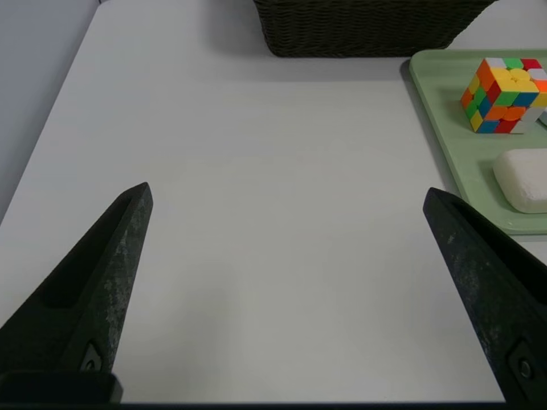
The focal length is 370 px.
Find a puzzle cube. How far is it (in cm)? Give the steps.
Position in the image: (511, 91)
Opposite edges: (508, 132), (510, 58)
Size in the image = sqrt((510 - 508)**2 + (132 - 58)**2) = 74 px
Physical size ~ 7.5 cm
Distance from the camera = focal length * physical size / size in the image = 370 * 7.5 / 74 = 37.5 cm
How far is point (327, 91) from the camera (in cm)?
43.4
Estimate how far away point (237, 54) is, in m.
0.479
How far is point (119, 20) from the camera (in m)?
0.530
